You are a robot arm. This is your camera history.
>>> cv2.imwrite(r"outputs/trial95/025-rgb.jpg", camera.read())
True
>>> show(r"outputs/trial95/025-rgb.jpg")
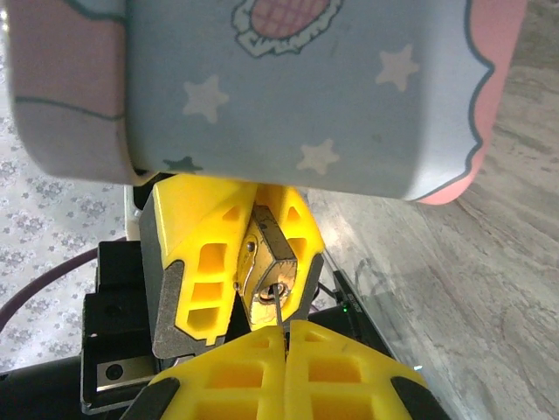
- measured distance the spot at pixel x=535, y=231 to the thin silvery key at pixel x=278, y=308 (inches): 3.3
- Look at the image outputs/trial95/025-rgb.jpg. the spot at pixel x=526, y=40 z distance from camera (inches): 3.6
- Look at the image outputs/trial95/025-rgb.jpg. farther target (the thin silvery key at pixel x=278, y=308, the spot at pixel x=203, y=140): thin silvery key at pixel x=278, y=308
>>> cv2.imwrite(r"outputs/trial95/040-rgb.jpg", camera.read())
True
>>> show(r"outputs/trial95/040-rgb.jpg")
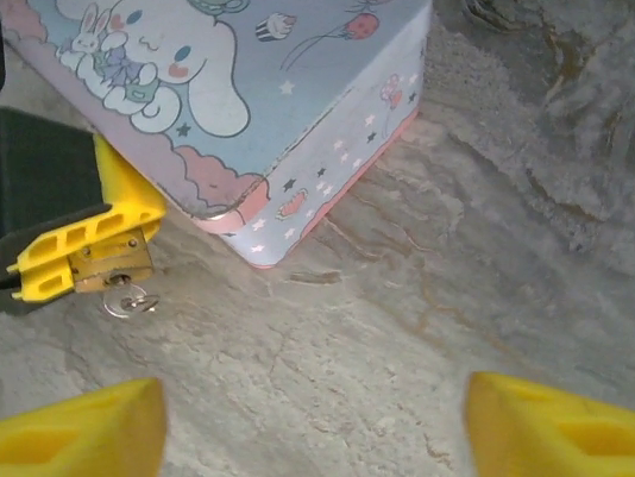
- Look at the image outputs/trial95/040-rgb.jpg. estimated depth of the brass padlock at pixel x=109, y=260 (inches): 7.2
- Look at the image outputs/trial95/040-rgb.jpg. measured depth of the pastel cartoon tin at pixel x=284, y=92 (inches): 6.7
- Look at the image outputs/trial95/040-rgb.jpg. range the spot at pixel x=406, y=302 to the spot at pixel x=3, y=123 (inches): 6.9
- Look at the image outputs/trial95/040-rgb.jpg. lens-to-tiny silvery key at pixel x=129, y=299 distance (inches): 9.2
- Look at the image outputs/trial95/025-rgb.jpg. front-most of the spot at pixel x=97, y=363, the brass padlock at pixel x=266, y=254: brass padlock at pixel x=266, y=254
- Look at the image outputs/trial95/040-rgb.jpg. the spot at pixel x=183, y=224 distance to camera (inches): 9.6
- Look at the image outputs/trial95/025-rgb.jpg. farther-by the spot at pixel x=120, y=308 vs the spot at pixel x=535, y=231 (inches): 1.4
